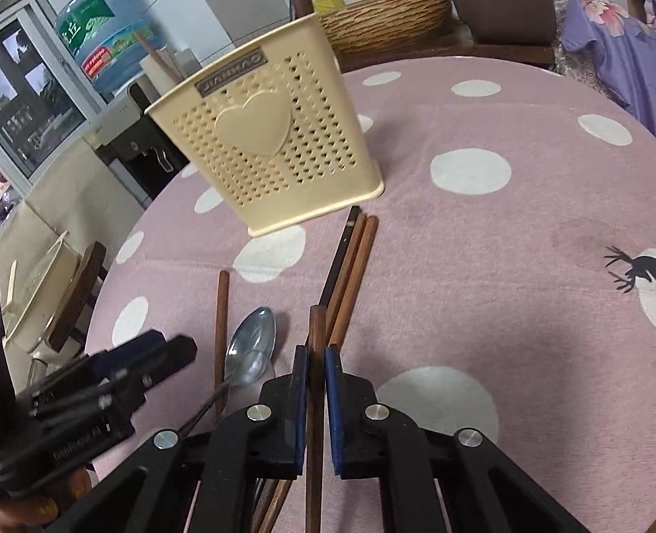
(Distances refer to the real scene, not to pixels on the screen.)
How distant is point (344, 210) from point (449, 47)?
52.9 centimetres

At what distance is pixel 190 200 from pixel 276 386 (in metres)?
0.401

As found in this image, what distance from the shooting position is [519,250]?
163mm

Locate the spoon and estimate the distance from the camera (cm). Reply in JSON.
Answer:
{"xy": [253, 343], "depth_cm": 18.2}

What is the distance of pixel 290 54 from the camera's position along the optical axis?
15.4 cm

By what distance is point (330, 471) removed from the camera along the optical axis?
127mm

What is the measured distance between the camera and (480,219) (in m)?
0.190

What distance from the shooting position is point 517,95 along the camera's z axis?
0.900ft

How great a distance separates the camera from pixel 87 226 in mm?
772

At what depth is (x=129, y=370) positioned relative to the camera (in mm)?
118

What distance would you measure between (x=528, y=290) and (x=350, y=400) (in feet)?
0.424

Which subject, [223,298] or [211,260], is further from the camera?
[211,260]

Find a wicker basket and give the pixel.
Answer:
(388,18)

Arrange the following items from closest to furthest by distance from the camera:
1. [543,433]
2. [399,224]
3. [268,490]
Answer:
[543,433]
[268,490]
[399,224]

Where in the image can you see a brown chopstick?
[315, 324]

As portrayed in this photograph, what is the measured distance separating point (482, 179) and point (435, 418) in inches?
7.14

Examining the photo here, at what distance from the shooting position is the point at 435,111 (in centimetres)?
30.5

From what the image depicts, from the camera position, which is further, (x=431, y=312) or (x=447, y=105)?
(x=447, y=105)

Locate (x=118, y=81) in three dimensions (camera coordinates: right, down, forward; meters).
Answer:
(-0.616, -0.566, 0.613)

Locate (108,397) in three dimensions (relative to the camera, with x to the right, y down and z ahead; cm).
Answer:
(-8.7, 5.2, 8.9)
